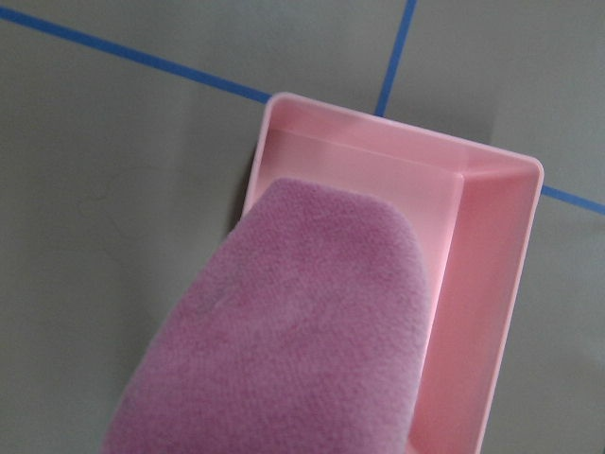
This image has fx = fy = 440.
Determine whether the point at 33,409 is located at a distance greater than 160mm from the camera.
yep

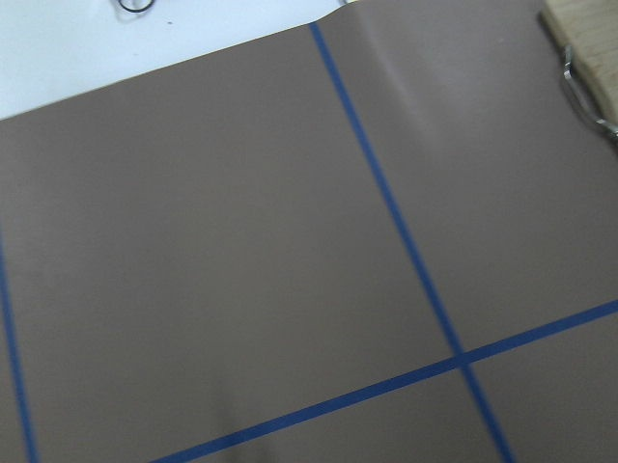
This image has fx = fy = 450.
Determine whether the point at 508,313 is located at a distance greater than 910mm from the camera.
nope

